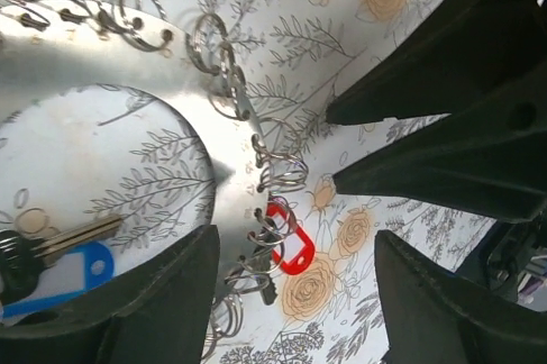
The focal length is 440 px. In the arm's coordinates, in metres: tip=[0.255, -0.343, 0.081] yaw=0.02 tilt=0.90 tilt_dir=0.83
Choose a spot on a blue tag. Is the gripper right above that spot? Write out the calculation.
Blue tag: at (87, 266)
Where the gripper would land: (206, 197)
Offset right in the picture ≈ -0.051 m
Offset up in the picture ≈ -0.018 m
Picture right, in the arm's axes = (cos(yaw), sin(yaw)) = (cos(0.02), sin(0.02)) = (1.000, 0.020)
Picture up, in the arm's axes = (-sin(yaw), cos(yaw)) = (-0.020, 1.000)
Move = offset right · picture right + offset up · picture up = -0.051 · (1.000, 0.020) + (-0.018) · (-0.020, 1.000) = (-0.051, -0.019) m
Goal = tip + move = (0.255, -0.343) + (-0.051, -0.019) = (0.204, -0.362) m
Distance to move = √((-0.051)² + (-0.019)²) = 0.054 m
Lined up (within 0.02 m)? 0.054 ≥ 0.02, so no
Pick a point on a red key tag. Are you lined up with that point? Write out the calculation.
Red key tag: at (299, 246)
Where the gripper would land: (206, 197)
Offset right in the picture ≈ 0.053 m
Offset up in the picture ≈ -0.038 m
Picture right, in the arm's axes = (cos(yaw), sin(yaw)) = (cos(0.02), sin(0.02)) = (1.000, 0.020)
Picture up, in the arm's axes = (-sin(yaw), cos(yaw)) = (-0.020, 1.000)
Move = offset right · picture right + offset up · picture up = 0.053 · (1.000, 0.020) + (-0.038) · (-0.020, 1.000) = (0.054, -0.037) m
Goal = tip + move = (0.255, -0.343) + (0.054, -0.037) = (0.309, -0.380) m
Distance to move = √(0.054² + (-0.037)²) = 0.065 m
Lined up (within 0.02 m)? 0.065 ≥ 0.02, so no
